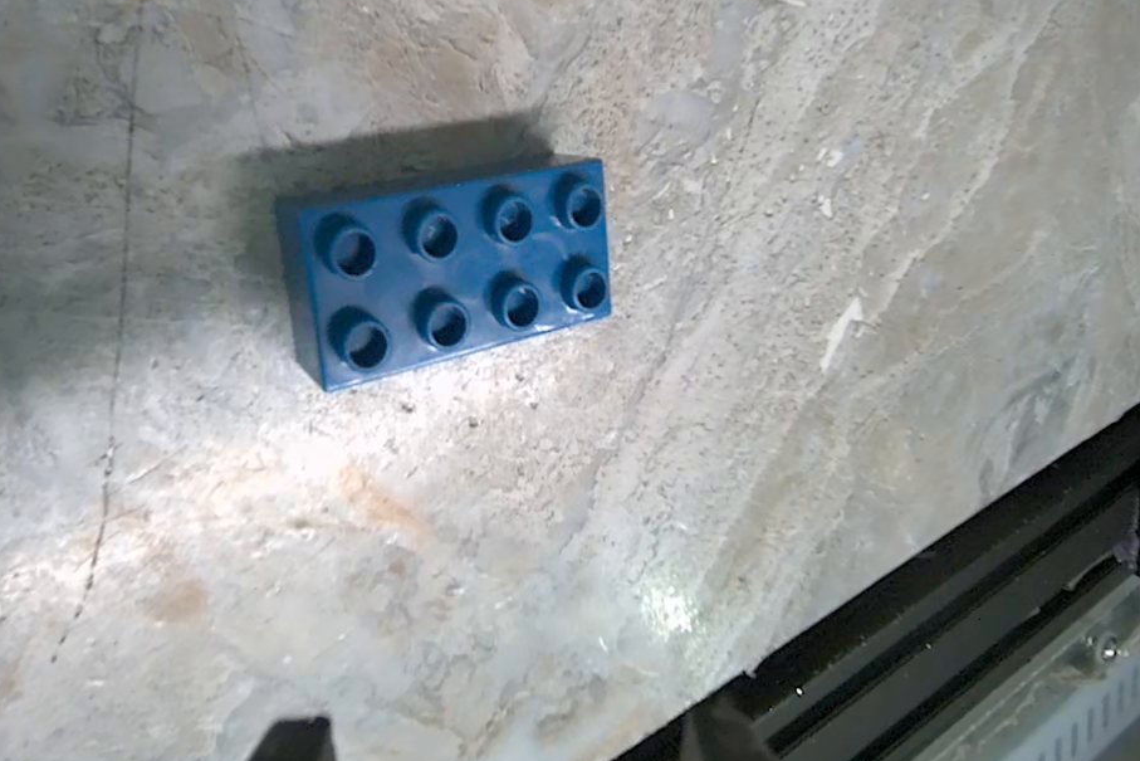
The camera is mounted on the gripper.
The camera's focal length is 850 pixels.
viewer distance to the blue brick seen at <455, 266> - 15.9cm.
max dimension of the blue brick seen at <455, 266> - 6.4cm.
